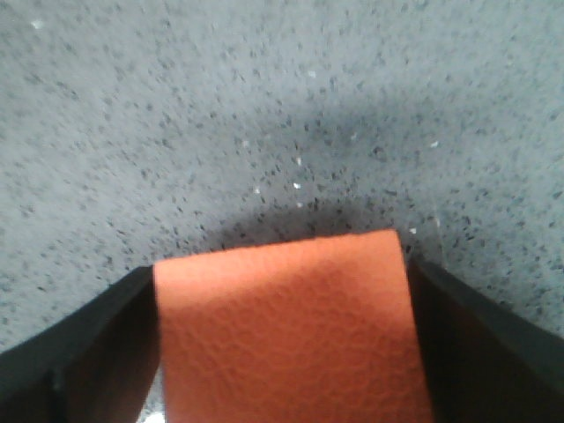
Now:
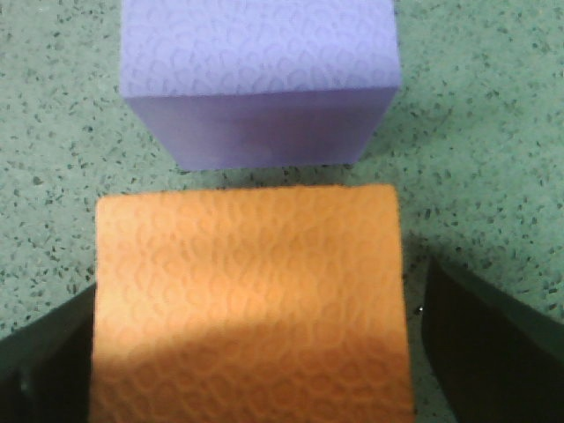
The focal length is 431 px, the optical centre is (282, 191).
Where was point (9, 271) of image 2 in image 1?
out of view
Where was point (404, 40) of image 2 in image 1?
out of view
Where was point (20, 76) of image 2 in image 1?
out of view
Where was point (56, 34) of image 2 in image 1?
out of view
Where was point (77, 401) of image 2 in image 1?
on the gripper
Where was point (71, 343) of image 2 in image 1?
on the gripper
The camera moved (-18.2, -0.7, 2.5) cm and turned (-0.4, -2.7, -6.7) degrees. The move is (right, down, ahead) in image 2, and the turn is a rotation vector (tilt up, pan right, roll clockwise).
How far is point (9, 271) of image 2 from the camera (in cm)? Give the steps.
In image 1: out of view, so can't triangulate
Estimated depth ≈ 14.0 cm
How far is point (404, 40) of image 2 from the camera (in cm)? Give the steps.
In image 1: out of view, so can't triangulate
Estimated depth ≈ 15.8 cm
